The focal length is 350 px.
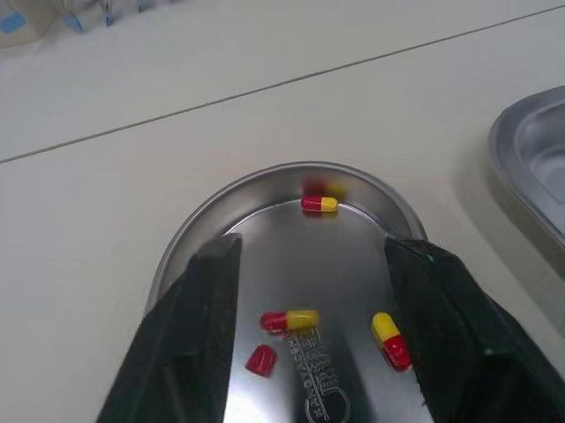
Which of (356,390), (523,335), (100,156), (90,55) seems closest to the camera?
(523,335)

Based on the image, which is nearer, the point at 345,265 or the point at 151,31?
the point at 345,265

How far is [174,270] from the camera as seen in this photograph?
0.488 feet

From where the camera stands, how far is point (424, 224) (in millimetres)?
162

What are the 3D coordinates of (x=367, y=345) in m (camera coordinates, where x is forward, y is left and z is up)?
(0.133, -0.032, -0.051)

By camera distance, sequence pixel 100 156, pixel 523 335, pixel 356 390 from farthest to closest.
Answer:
1. pixel 100 156
2. pixel 356 390
3. pixel 523 335

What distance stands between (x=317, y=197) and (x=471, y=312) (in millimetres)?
113

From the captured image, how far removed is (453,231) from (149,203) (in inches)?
6.32

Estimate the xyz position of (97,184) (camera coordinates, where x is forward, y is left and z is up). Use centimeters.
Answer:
(21.7, 11.8, 1.8)

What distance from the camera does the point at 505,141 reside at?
15.6 cm

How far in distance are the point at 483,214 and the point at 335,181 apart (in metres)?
0.070

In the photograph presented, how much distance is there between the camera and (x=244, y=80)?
0.263m

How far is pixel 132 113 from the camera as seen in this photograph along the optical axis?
0.260 m

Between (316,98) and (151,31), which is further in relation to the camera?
(151,31)

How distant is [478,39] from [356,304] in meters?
0.226

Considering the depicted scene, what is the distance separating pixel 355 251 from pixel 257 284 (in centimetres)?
4.6

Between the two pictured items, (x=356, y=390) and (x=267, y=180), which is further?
(x=267, y=180)

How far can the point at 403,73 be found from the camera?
23.9cm

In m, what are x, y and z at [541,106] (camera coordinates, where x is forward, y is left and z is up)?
(0.166, -0.123, 0.051)

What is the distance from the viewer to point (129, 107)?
0.869ft

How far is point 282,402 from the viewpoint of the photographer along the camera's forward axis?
12.6 cm

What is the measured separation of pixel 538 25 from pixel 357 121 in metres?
0.162

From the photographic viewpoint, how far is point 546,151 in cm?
17.1
